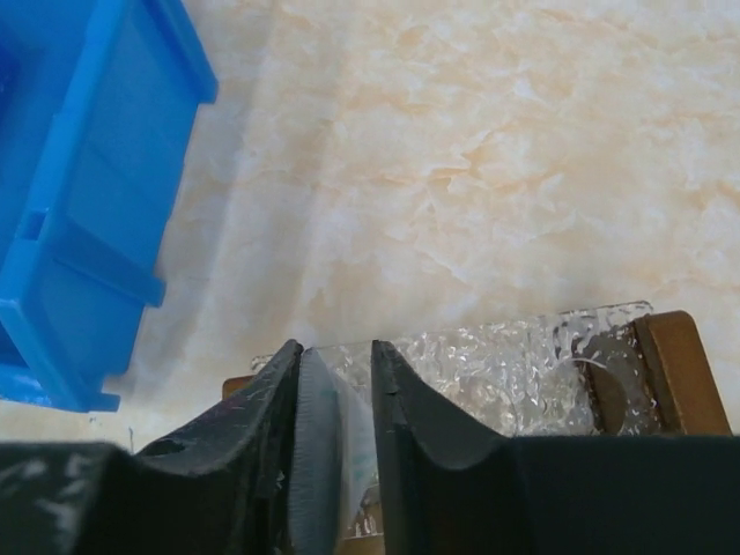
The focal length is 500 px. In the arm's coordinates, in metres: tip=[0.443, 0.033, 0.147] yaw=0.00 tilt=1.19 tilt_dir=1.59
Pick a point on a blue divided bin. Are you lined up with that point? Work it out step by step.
Blue divided bin: at (31, 97)
Spot straight below the gripper: (349, 377)
Gap right in the picture ≈ -0.213 m
Gap up in the picture ≈ 0.189 m
Picture right, in the arm's axes = (cos(yaw), sin(yaw)) = (cos(0.00), sin(0.00)) = (1.000, 0.000)
Picture up, in the arm's axes = (-sin(yaw), cos(yaw)) = (0.000, 1.000)
Move = gap right × picture right + gap up × picture up = -0.213 × (1.000, 0.000) + 0.189 × (0.000, 1.000) = (-0.213, 0.189) m
New position = tip + move = (0.443, 0.033) + (-0.213, 0.189) = (0.230, 0.222) m
Distance to move = √((-0.213)² + 0.189²) = 0.285 m
Lined up (within 0.02 m)? 0.285 ≥ 0.02, so no
